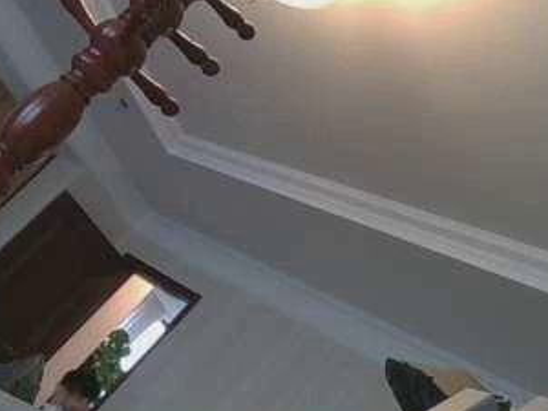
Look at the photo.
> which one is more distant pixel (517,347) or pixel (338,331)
The more distant is pixel (338,331).
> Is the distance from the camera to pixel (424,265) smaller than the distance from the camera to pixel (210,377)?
Yes
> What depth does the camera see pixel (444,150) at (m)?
2.87 metres.
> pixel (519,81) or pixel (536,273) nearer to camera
Pixel (519,81) sits closer.
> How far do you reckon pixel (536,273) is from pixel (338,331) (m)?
Somewhere around 1.56 metres.
